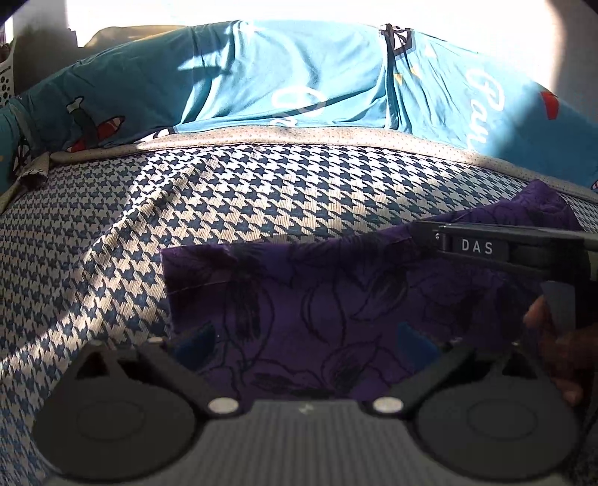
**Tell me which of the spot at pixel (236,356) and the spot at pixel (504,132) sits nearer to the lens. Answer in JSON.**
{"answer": "spot at pixel (236,356)"}

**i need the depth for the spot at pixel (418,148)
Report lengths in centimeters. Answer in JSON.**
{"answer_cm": 35.2}

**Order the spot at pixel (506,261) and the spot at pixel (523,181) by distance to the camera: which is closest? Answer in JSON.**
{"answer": "spot at pixel (506,261)"}

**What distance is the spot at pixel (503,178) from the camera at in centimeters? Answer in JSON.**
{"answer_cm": 34.9}

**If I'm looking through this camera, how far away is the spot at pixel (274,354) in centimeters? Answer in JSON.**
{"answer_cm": 17.7}

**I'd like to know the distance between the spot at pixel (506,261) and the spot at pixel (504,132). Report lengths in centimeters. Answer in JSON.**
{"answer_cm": 37.4}

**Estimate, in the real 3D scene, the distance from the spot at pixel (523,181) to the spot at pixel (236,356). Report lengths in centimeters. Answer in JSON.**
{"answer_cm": 50.0}

